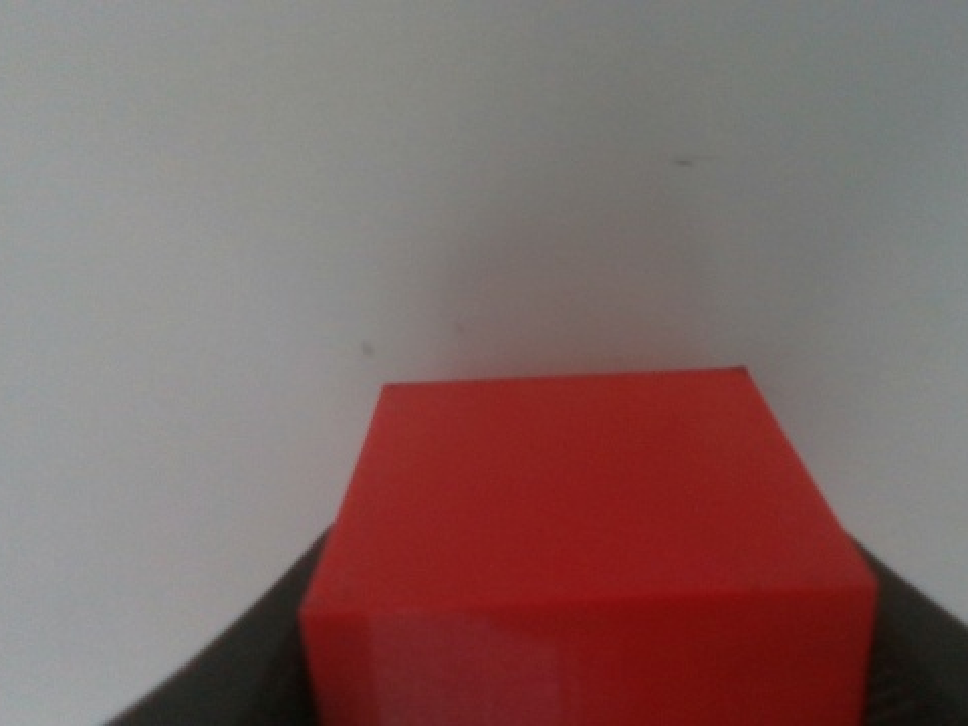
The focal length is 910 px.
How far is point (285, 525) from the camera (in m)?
0.14
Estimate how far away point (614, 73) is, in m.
0.13
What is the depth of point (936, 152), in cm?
13.4
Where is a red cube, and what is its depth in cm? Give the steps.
Location: (591, 567)
Endpoints: (325, 547), (854, 547)
Span in pixels = 854 - 325 = 529 px
Actual span ≈ 5.3 cm
Distance = focal length * actual span / span in pixels = 910 * 5.3 / 529 = 9.1 cm
